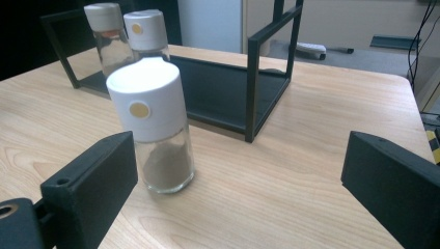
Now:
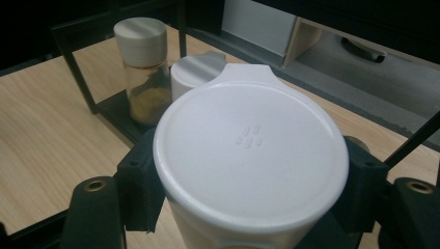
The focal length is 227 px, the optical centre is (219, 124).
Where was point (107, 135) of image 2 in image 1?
[89, 96]
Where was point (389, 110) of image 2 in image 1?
hidden
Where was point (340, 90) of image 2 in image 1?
hidden
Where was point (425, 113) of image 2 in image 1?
hidden
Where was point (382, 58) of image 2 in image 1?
[324, 56]
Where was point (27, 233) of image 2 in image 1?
on the gripper
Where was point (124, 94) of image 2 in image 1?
[99, 72]
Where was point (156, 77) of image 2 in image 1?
[119, 37]
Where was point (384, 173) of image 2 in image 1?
on the gripper
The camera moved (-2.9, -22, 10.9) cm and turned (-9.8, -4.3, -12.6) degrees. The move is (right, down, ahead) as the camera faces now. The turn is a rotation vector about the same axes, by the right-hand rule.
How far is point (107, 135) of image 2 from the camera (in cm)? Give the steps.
Match in image 1: (89, 96)
Lens distortion: small
Without the rotation = (89, 96) rotated by (9.8, 4.3, 12.6) degrees = (119, 31)
Parallax in y = 31 − 135 = -104 px
Pixels from centre = 31 − 124 = -93 px
Depth = (focal length × move down − pixels from centre × move ahead) / parallax = (227 × (-22) − (-93) × 10.9) / (-104) = (-4994 − (-1013.7)) / (-104) = -3980.3 / (-104) = 38.3 cm
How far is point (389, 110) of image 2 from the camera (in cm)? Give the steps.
Match in image 1: hidden, so can't triangulate
Estimated depth ≈ 151.0 cm
